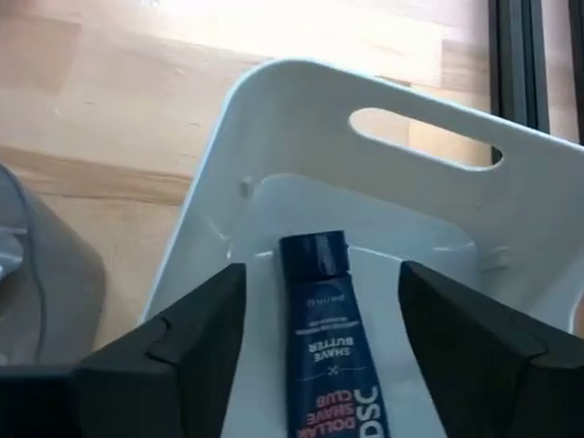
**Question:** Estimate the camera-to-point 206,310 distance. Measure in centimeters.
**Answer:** 7.5

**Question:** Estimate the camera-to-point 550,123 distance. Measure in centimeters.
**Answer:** 24.8

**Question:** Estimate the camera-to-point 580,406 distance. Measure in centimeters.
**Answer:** 4.9

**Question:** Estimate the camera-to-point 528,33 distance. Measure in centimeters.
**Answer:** 25.6

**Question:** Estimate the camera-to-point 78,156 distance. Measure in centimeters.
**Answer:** 20.0

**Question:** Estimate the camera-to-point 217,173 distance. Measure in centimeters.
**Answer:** 13.3

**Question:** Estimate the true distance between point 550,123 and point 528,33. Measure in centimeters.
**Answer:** 6.2

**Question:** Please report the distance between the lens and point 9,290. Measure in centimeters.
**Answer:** 17.1

